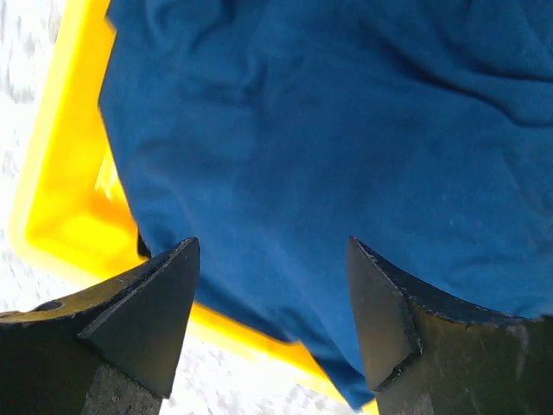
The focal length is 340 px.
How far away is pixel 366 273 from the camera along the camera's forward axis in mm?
111

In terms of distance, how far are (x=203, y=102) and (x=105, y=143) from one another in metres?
0.09

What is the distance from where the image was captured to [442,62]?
17.2 cm

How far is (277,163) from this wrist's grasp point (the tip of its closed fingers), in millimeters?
61

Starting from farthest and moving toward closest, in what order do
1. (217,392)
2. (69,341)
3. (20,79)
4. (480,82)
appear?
(217,392)
(20,79)
(480,82)
(69,341)

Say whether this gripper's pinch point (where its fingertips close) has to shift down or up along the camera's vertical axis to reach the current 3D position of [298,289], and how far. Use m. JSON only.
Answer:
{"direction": "down", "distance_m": 0.032}

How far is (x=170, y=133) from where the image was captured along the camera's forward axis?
0.21 m

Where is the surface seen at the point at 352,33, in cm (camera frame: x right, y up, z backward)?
(3.7, 9.1, -17.8)

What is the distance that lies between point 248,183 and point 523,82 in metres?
0.15

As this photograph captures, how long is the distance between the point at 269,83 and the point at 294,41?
0.03 metres

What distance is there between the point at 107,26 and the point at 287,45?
4.15 inches

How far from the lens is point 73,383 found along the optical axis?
0.211 ft

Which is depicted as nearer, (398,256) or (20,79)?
(398,256)

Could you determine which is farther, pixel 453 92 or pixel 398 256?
pixel 398 256

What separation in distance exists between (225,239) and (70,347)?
0.14 metres

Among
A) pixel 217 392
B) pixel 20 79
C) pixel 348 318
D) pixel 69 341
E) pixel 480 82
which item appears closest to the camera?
pixel 69 341

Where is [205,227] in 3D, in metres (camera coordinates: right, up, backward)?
(-0.047, -0.013, -0.204)

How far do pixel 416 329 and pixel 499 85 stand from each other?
0.507 feet

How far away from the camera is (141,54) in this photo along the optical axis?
200 mm

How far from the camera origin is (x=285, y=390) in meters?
0.30

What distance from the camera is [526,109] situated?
0.558ft

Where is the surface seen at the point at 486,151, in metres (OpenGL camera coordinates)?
(0.108, 0.029, -0.180)

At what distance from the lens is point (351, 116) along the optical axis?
7.34 inches

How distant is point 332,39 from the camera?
0.18 metres

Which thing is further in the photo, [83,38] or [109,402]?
[83,38]

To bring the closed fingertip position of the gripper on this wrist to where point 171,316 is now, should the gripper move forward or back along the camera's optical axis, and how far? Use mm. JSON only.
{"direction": "back", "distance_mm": 36}

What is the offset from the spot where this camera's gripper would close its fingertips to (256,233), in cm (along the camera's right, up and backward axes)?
(-1.1, 0.3, -4.9)
